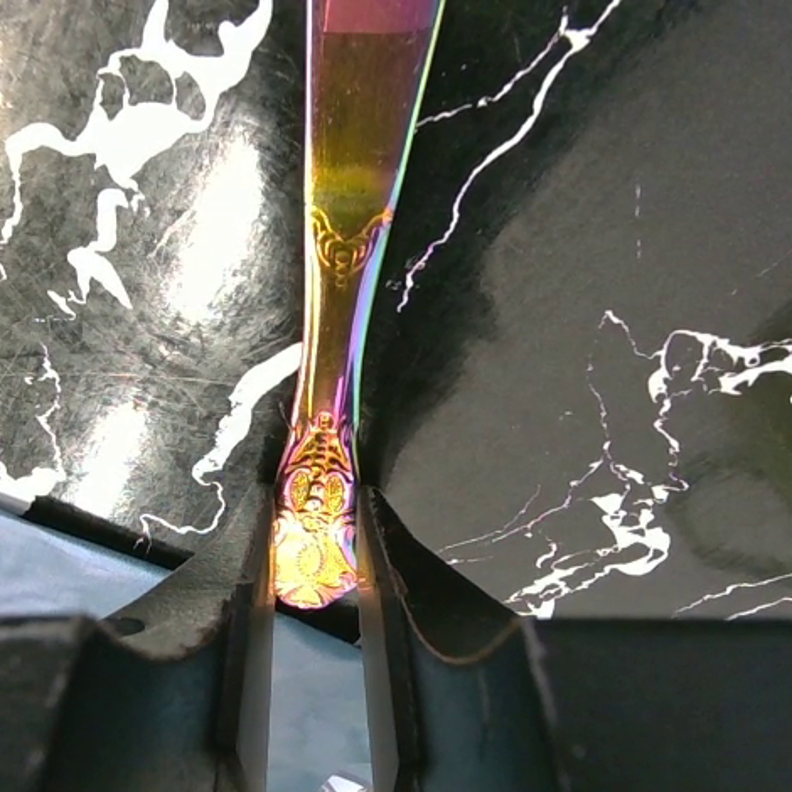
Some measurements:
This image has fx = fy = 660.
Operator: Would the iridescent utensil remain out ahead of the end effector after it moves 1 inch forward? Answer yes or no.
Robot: No
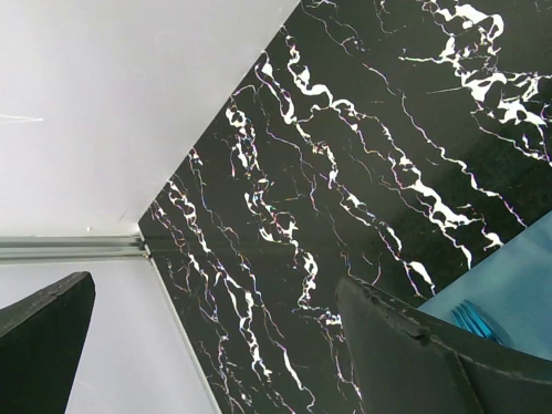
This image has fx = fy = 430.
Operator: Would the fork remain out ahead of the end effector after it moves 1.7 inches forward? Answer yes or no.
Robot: Yes
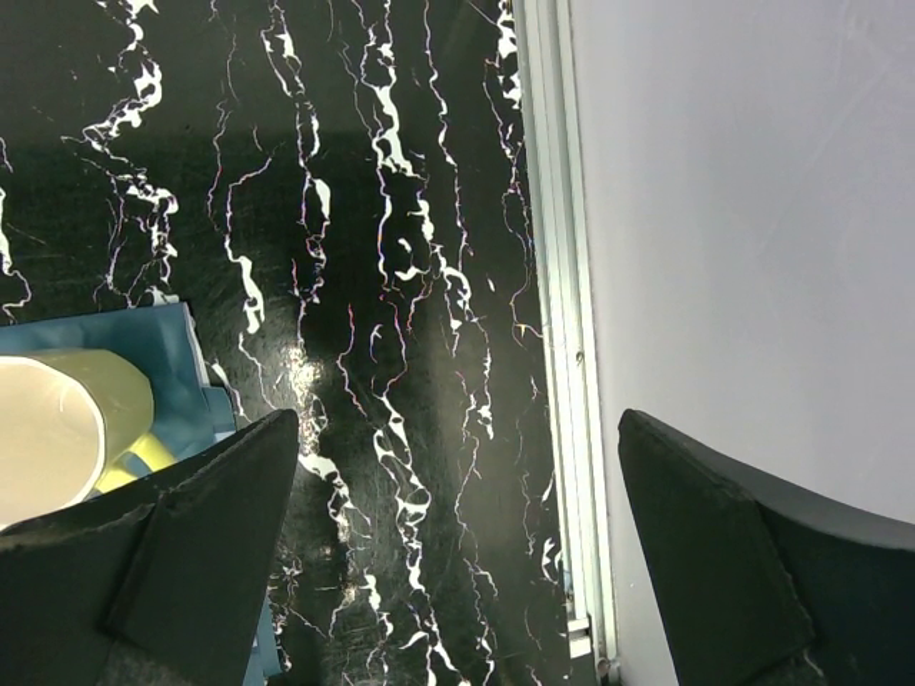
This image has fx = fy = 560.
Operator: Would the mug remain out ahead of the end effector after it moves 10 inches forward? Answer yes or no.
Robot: No
